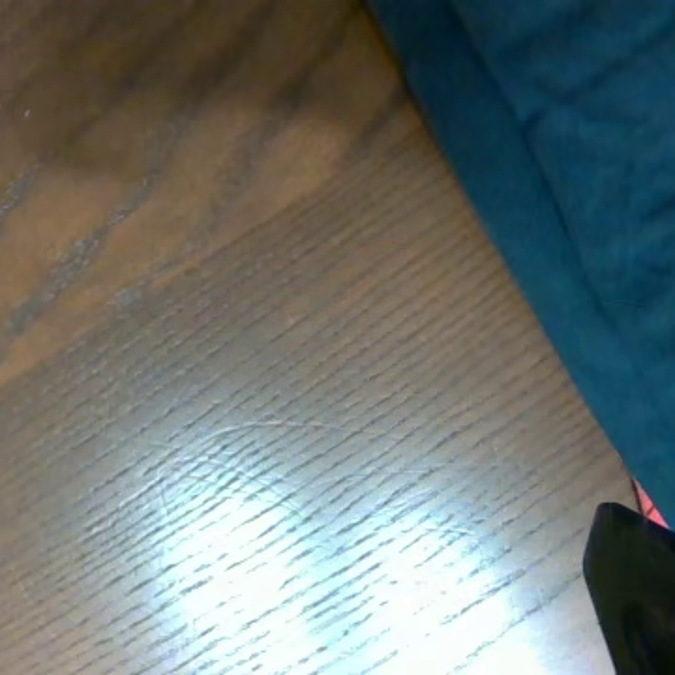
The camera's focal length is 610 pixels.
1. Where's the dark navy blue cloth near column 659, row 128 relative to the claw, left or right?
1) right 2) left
1
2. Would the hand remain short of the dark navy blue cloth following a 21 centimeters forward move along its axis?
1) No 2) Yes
1
